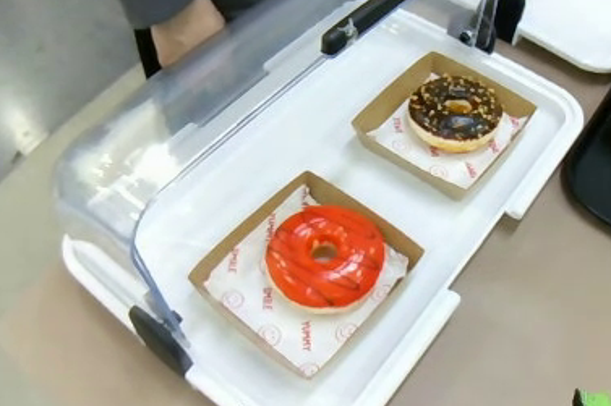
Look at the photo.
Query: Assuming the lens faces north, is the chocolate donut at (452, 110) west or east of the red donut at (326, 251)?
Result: east
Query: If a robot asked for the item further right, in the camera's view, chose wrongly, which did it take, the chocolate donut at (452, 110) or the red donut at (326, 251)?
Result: the red donut
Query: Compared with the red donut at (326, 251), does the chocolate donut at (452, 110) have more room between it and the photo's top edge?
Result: no
